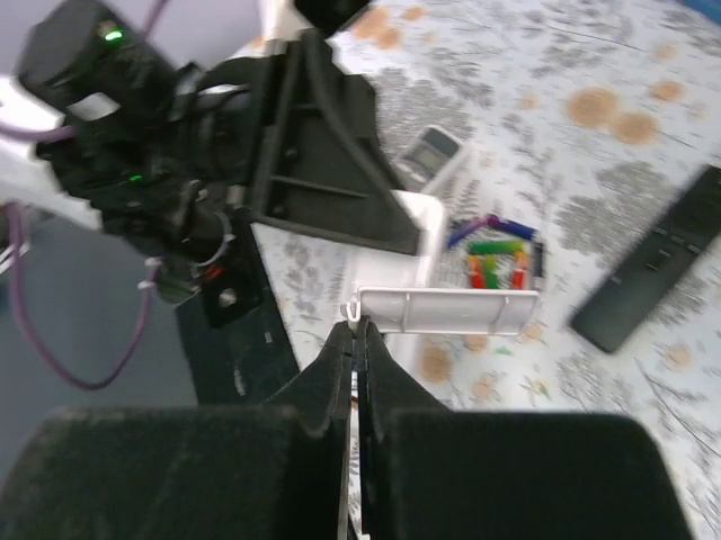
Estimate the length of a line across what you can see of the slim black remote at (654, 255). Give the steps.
Physical size ≈ 3.4 cm
Edge pixels: (640, 243), (679, 278)
Size in pixels = √((679 - 640)² + (278 - 243)²) = 52 px
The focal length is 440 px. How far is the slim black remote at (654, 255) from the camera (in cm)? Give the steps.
Distance from the camera = focal length × physical size / size in pixels = 440 × 3.4 / 52 = 28.8 cm
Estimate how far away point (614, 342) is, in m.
0.302
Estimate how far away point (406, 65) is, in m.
0.472
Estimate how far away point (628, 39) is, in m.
0.376
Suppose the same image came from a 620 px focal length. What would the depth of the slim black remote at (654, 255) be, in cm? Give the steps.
Distance from the camera = focal length × physical size / size in pixels = 620 × 3.4 / 52 = 40.5 cm
